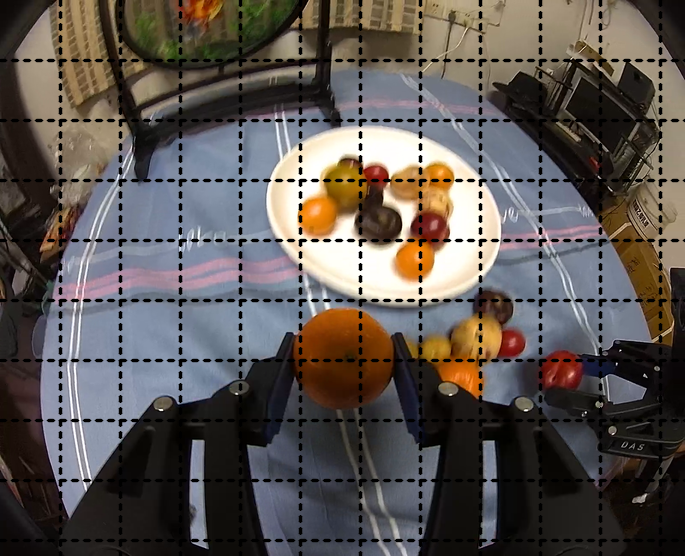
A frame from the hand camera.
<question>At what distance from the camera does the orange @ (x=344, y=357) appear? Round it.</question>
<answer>The orange @ (x=344, y=357) sits about 4 inches away.</answer>
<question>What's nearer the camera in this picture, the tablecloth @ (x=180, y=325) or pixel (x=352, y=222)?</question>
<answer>It looks like the tablecloth @ (x=180, y=325) is nearer.</answer>
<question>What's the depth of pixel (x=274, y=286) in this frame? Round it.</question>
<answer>Its depth is about 9 inches.</answer>
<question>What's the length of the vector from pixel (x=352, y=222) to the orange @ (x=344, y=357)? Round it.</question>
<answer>It's about 8 inches.</answer>
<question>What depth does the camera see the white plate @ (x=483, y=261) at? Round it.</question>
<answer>About 9 inches from the camera.</answer>
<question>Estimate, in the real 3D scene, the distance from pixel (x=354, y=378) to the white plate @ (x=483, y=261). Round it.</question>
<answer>8 inches</answer>
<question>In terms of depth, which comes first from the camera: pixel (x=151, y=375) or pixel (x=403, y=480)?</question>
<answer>Pixel (x=403, y=480), by the look of it.</answer>
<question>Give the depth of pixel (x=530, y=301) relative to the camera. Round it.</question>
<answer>Somewhere near 9 inches.</answer>
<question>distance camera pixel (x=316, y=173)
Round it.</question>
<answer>12 inches, roughly.</answer>
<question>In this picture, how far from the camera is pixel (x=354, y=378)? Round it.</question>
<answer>4 inches from the camera.</answer>
